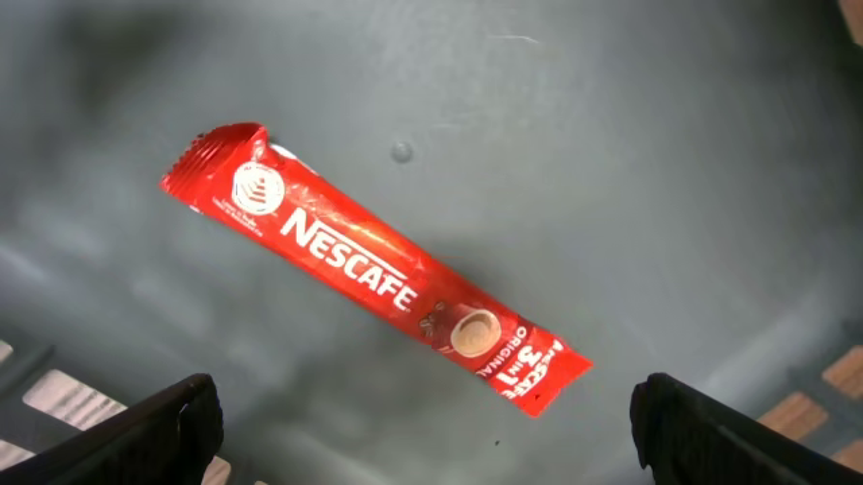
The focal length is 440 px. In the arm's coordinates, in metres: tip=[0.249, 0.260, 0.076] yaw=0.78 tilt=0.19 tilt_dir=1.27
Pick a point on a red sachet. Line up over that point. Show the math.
Red sachet: pixel (237, 177)
Going straight down, the gripper lands at: (403, 286)
Offset right in the picture: about -0.047 m
Offset up in the picture: about 0.038 m
Picture right, in the arm's axes = (cos(yaw), sin(yaw)) = (cos(0.78), sin(0.78)) = (0.711, 0.703)
Picture up, in the arm's axes = (-sin(yaw), cos(yaw)) = (-0.703, 0.711)
Move = offset right * picture right + offset up * picture up = -0.047 * (0.711, 0.703) + 0.038 * (-0.703, 0.711) = (-0.060, -0.006) m
Target = tip + move = (0.249, 0.260) + (-0.060, -0.006) = (0.189, 0.254) m
Length of the move = sqrt((-0.060)^2 + (-0.006)^2) = 0.060 m
Lined up already (within 0.02 m)? 0.060 >= 0.02, so no
